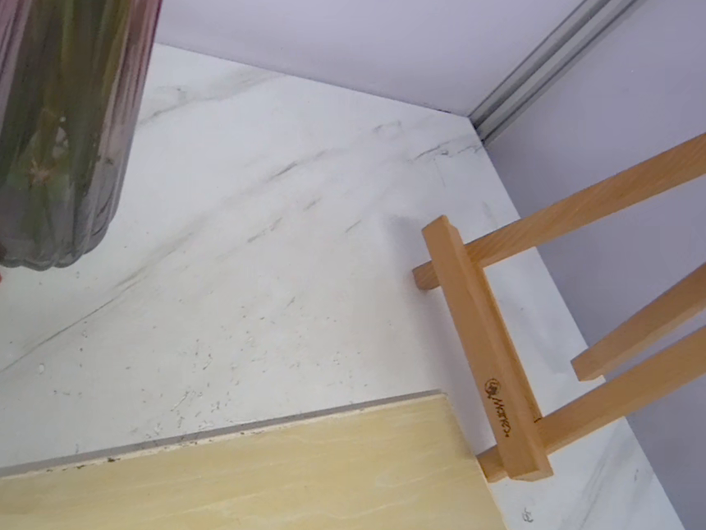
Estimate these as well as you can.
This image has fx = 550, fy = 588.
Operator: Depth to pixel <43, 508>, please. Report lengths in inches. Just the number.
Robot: 8.8
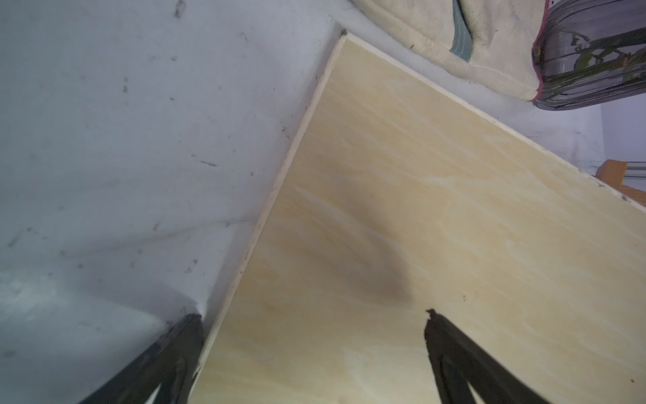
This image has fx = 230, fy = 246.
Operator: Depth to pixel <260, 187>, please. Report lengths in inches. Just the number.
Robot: 3.9
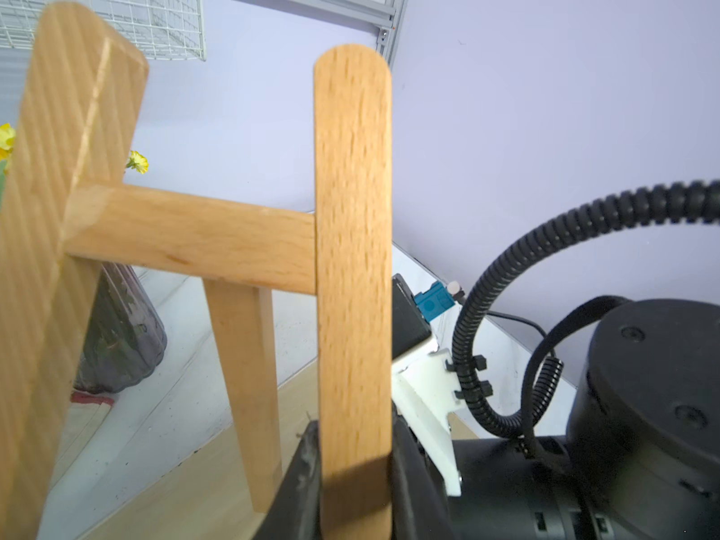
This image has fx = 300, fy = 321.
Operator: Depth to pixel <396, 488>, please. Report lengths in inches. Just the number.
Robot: 2.8
